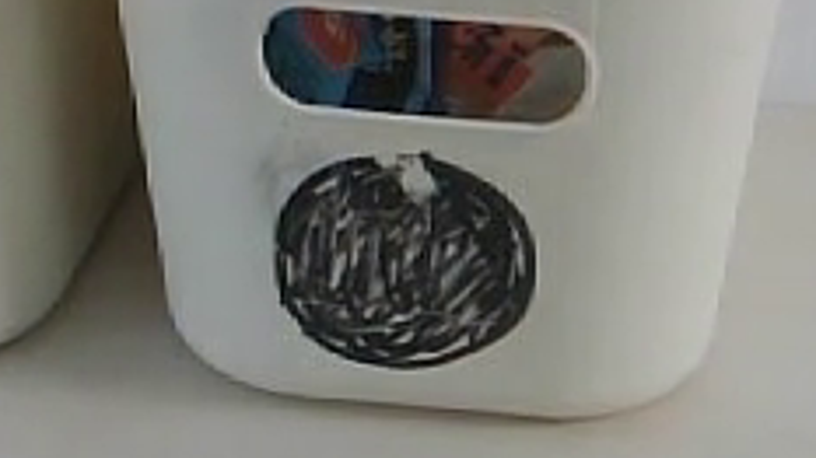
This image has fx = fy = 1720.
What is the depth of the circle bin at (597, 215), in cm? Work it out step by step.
Physical span ≈ 15.6 cm
Opposite edges: (134, 57), (765, 57)
Apparent span = 765 - 134 = 631 px
Depth = focal length · physical span / apparent span = 1720 · 15.6 / 631 = 42.5 cm
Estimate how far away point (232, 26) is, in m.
0.405
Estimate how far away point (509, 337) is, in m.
0.454
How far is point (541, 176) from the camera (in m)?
0.423
